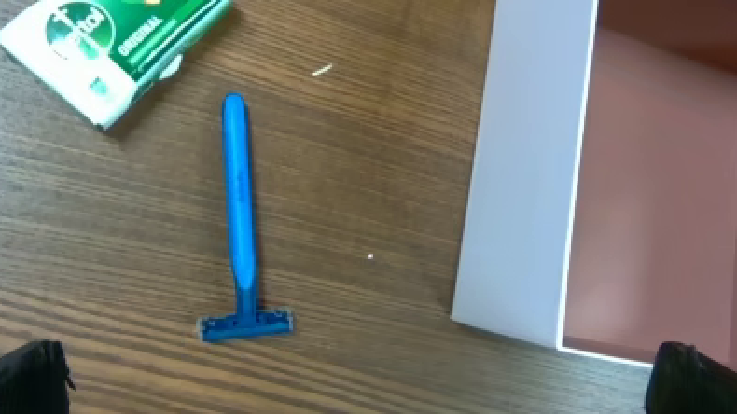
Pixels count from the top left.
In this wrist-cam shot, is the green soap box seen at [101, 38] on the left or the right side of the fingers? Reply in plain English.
Relative to the gripper, the green soap box seen at [101, 38] is on the left.
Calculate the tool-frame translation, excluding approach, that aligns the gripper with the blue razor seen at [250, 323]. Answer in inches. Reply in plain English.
To line the gripper up with the blue razor seen at [250, 323] in its own frame, it should move 2.0 inches to the left and 4.6 inches down.
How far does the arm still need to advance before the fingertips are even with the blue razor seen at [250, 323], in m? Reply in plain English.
The gripper's remaining advance to be level with the blue razor seen at [250, 323] is 0.144 meters.
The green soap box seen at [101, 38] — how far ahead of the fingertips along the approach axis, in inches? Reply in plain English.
Projected onto the approach axis, the distance from the fingertips to the green soap box seen at [101, 38] comes to 7.1 inches.
